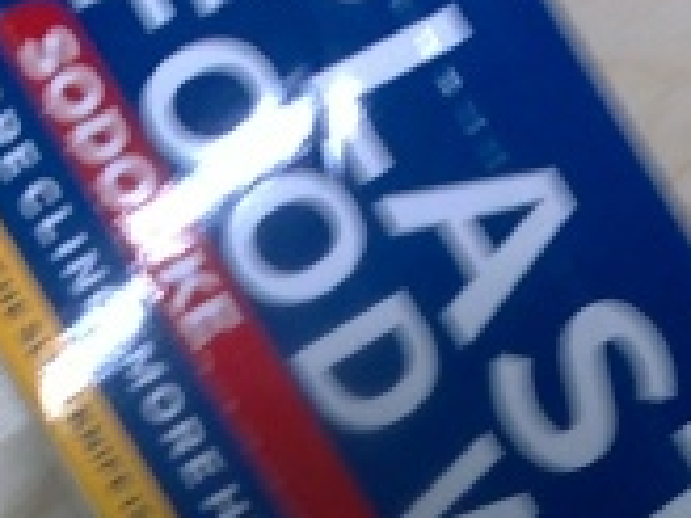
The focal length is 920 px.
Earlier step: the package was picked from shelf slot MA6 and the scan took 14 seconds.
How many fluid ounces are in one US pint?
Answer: 16 fluid ounces
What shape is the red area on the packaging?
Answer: A long, straight band
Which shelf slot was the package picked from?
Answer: The package was picked from shelf slot MA6.
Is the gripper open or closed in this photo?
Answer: The gripper can't be seen in this photo, so there's no way to tell.
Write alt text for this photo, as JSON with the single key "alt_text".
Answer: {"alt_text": "Blurry close-up of shiny blue packaging with large white letters, a red stripe and a yellow stripe, tilted at an angle."}
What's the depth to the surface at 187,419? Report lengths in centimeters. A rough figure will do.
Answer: 6 cm
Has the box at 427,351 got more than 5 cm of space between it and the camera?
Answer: yep
